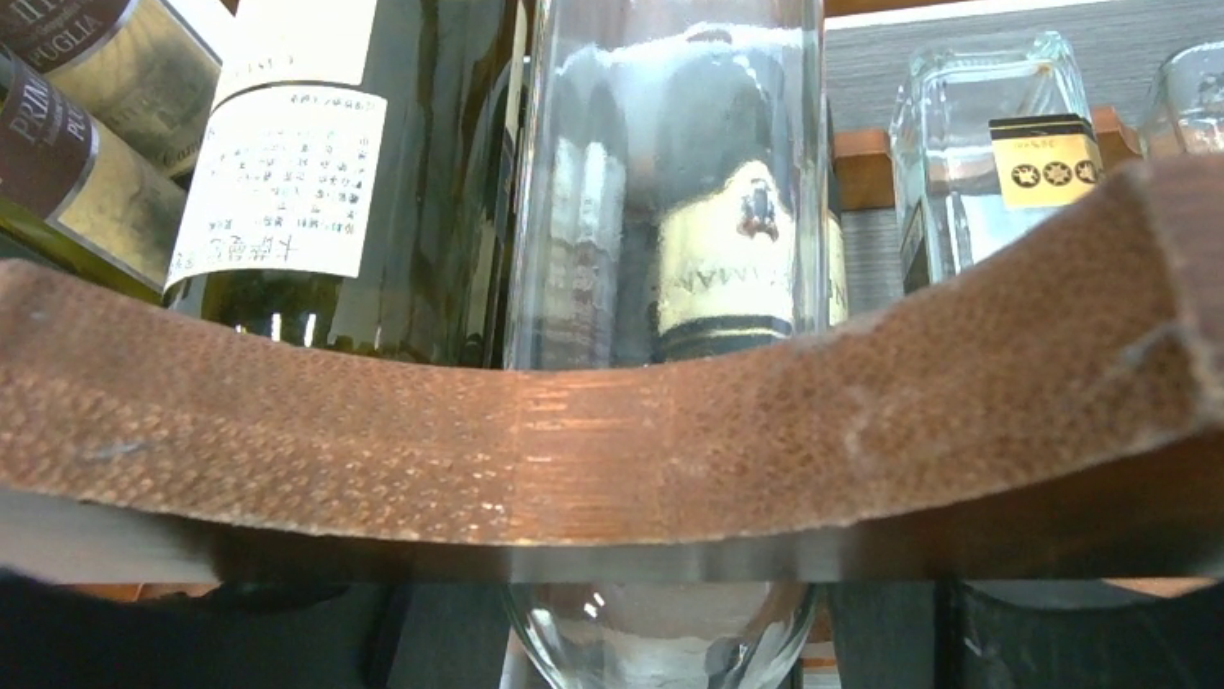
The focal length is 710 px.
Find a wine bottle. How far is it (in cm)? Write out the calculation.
Position in the image: (727, 223)
Opposite edges: (658, 205), (794, 208)
Span in pixels = √((794 - 658)² + (208 - 205)²) = 136 px
True span ≈ 2.2 cm
Distance = focal length · true span / span in pixels = 710 · 2.2 / 136 = 11.5 cm
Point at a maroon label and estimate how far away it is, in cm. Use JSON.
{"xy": [61, 9], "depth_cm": 24.6}
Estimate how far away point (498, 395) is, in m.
0.064
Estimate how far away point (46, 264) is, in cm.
23.6
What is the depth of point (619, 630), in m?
0.104
